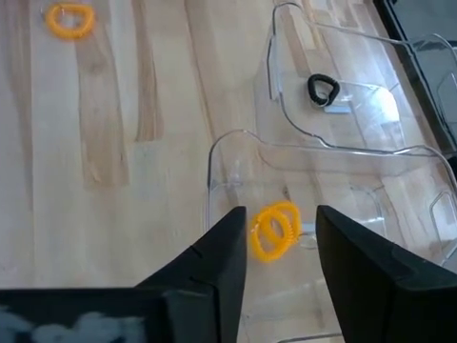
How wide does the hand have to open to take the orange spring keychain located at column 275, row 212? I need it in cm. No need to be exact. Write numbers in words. five centimetres
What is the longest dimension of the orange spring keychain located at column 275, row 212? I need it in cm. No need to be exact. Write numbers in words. seven centimetres
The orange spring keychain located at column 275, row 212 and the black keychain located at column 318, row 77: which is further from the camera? the black keychain
